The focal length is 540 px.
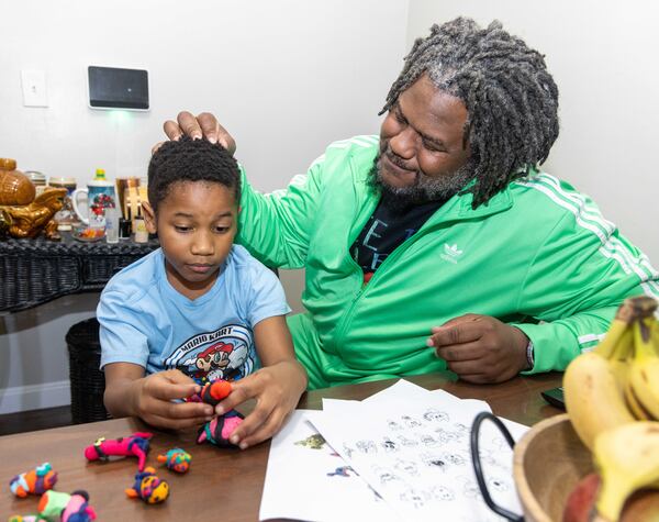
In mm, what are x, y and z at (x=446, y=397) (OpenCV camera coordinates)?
(220, 256, 1017)

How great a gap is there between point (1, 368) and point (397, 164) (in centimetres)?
212

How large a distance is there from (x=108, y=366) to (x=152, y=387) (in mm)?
248

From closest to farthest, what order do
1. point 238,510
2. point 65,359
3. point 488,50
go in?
point 238,510 < point 488,50 < point 65,359

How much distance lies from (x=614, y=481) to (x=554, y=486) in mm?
137

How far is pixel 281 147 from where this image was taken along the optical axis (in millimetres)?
2621

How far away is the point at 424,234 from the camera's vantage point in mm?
1268

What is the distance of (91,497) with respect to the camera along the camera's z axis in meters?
0.69

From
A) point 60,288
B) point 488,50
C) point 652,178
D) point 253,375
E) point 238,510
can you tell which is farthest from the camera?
point 60,288

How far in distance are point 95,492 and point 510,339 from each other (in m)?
0.79

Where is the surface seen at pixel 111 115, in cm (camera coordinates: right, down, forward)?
(-93, -62, 229)

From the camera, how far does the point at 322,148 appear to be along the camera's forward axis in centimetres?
272

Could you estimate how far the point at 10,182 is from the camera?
184cm

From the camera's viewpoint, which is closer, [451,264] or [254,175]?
[451,264]

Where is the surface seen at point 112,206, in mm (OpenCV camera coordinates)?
(-820, -208, 2041)

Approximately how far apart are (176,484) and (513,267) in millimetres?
864

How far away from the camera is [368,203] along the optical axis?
1380mm

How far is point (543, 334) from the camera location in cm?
112

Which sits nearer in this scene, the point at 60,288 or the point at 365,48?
the point at 60,288

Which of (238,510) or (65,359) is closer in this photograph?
(238,510)

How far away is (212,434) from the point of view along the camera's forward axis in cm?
80

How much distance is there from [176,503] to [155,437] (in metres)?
0.17

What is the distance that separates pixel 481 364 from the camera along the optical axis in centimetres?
105
